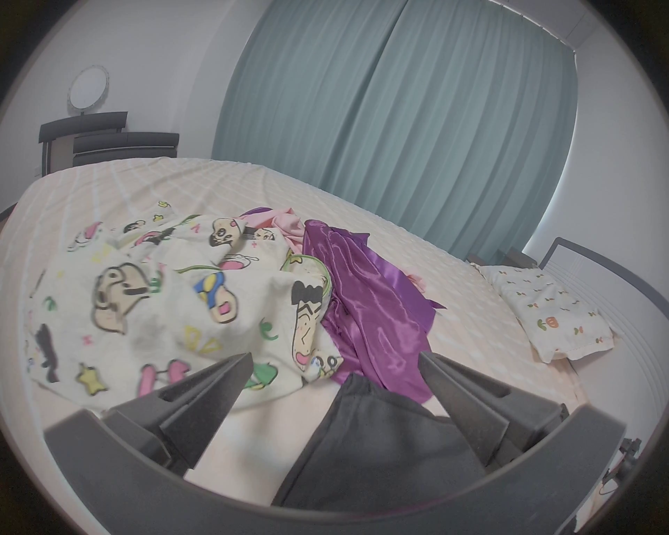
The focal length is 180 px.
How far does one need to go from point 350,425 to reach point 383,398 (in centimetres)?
4.1

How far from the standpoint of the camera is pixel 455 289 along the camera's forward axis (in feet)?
1.508

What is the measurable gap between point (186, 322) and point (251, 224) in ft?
0.592

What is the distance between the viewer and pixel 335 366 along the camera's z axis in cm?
12.9

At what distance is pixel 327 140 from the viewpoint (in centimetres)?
121.2

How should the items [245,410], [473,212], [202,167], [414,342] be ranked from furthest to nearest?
[473,212] > [202,167] > [414,342] > [245,410]

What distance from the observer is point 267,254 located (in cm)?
18.6

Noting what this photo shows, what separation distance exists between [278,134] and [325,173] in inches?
23.49

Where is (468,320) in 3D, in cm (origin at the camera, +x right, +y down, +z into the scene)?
(29.4, 11.5, 33.2)

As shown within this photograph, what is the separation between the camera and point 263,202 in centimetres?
47.7

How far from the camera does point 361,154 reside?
1.197 metres

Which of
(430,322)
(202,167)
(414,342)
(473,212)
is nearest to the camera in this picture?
(414,342)

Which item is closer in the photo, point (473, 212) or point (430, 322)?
point (430, 322)

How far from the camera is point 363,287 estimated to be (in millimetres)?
203

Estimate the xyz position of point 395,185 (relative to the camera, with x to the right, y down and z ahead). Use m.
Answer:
(0.444, -0.593, 1.196)

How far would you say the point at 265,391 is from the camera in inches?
4.48

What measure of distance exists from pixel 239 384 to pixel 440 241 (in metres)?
1.431

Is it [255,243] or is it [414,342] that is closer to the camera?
[414,342]

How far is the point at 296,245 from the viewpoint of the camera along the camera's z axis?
9.87 inches

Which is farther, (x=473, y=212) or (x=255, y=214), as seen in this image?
(x=473, y=212)

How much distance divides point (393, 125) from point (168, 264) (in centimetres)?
147.7

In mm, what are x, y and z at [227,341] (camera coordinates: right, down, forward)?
(-67, 46, 100)

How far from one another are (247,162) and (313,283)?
1.953 m
